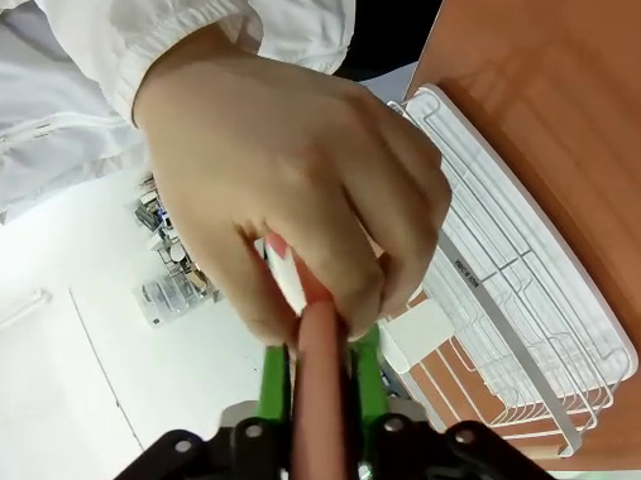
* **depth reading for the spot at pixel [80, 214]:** 434.8 centimetres
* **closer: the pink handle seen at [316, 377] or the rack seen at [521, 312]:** the pink handle
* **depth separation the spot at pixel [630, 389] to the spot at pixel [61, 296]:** 420.2 centimetres
